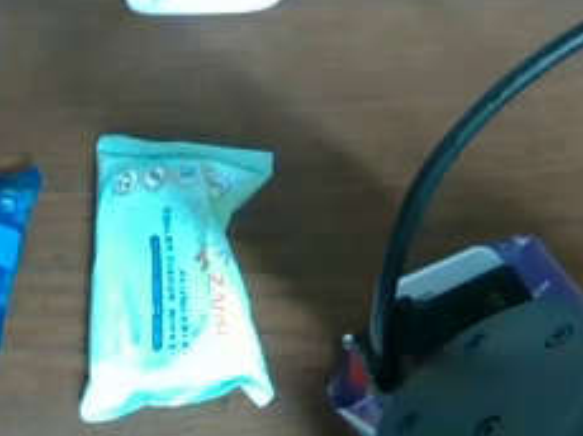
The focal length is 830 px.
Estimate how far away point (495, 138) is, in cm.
46.1
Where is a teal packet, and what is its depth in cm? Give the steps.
Location: (176, 353)
Edge pixels: (177, 143), (177, 404)
Size in pixels = 404 - 143 = 261 px
Actual size ≈ 11.8 cm
Depth = focal length · actual size / size in pixels = 830 · 11.8 / 261 = 37.5 cm
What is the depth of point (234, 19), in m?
0.445
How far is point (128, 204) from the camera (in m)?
0.367
